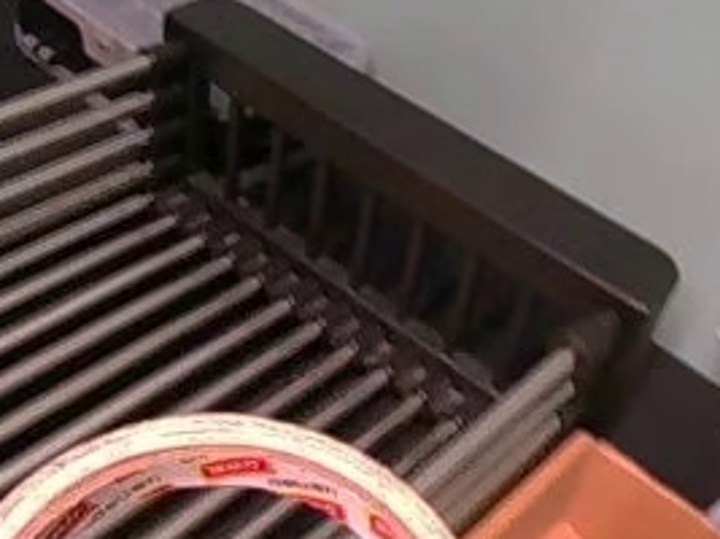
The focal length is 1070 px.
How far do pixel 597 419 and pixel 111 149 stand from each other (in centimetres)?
20.6

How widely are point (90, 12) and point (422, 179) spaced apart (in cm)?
21.5

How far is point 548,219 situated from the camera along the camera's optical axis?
1.090 ft

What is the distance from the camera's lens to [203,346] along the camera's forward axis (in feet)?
1.23

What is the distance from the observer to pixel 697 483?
37.1 centimetres

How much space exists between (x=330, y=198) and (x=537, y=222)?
89 millimetres

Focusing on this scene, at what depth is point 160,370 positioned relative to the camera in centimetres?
37.7

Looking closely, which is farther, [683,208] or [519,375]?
[683,208]

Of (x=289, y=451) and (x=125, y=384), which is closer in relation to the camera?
(x=289, y=451)

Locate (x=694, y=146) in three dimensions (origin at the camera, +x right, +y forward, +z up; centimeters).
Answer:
(12.6, 39.2, 4.6)

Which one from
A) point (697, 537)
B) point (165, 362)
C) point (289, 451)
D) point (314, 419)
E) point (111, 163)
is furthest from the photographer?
point (111, 163)

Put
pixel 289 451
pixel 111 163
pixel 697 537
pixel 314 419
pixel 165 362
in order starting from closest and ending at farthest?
pixel 289 451 < pixel 697 537 < pixel 314 419 < pixel 165 362 < pixel 111 163

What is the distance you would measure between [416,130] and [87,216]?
0.14 m

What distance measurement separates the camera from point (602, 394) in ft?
1.06

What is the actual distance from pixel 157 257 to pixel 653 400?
0.20 metres

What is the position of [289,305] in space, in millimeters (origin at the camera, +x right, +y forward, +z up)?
(-25, 397, -14)

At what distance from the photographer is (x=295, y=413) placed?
14.43 inches

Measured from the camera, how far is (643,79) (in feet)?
1.30

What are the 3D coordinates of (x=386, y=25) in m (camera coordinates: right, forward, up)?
(0.013, 0.486, 0.111)

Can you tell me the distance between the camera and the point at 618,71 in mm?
404

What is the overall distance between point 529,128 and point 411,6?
0.256 ft

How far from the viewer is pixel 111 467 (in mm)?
189

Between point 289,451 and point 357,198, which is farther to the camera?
point 357,198
